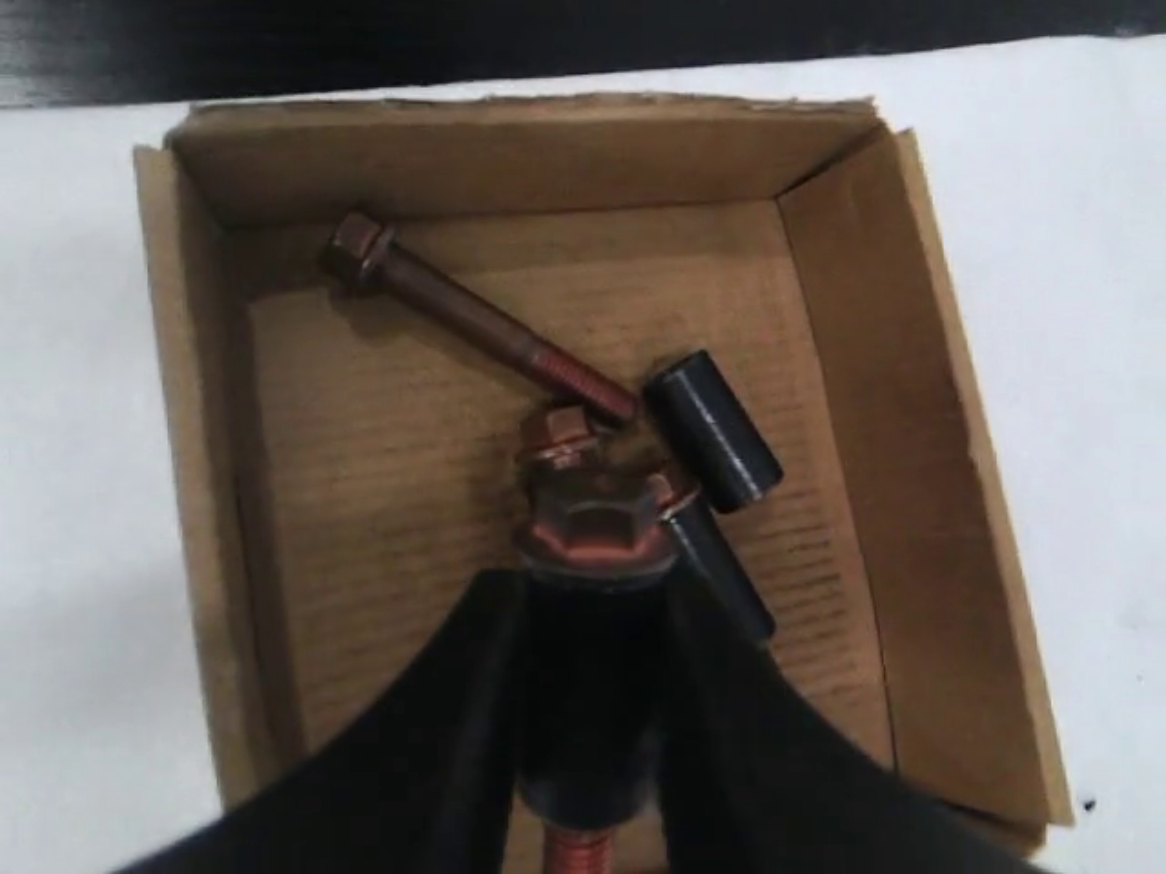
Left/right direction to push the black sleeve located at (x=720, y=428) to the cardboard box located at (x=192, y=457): left.
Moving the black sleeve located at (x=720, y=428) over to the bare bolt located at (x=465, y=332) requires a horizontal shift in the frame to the left.
